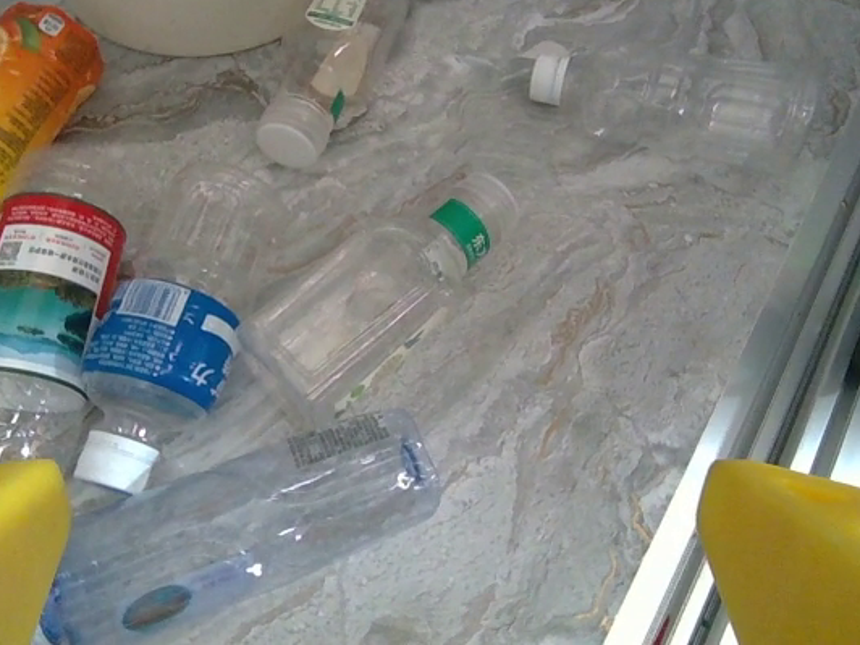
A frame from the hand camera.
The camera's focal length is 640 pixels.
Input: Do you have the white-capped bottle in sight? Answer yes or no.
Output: Yes
